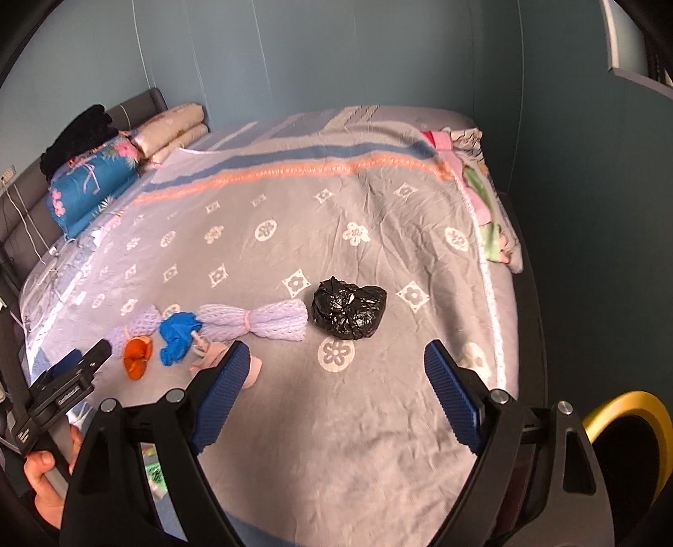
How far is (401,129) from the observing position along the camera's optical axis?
58.3 centimetres

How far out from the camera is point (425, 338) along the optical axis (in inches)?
10.98

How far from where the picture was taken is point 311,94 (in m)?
1.286

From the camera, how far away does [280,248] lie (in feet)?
1.357

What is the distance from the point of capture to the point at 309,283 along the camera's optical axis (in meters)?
0.365

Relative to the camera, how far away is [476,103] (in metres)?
1.013

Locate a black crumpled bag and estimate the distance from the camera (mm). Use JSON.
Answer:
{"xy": [348, 309], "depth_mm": 279}

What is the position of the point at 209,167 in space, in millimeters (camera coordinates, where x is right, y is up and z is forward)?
(-426, 350, 731)

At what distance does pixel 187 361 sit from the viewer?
0.305 m

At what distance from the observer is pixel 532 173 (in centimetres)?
90.3

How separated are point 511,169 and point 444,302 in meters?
1.414

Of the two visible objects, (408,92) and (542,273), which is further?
(408,92)

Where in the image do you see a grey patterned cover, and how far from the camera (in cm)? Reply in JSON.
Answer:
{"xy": [337, 211], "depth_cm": 44.5}

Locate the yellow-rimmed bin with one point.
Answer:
(623, 425)

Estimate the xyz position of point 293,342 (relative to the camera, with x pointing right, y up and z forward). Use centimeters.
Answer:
(-5.5, -8.5, 30.7)

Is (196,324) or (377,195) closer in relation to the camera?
(196,324)

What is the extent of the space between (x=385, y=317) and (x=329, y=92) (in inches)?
57.60

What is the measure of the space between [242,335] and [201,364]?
72 mm

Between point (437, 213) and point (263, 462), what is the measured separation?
0.406m

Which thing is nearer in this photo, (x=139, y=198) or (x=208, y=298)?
(x=208, y=298)
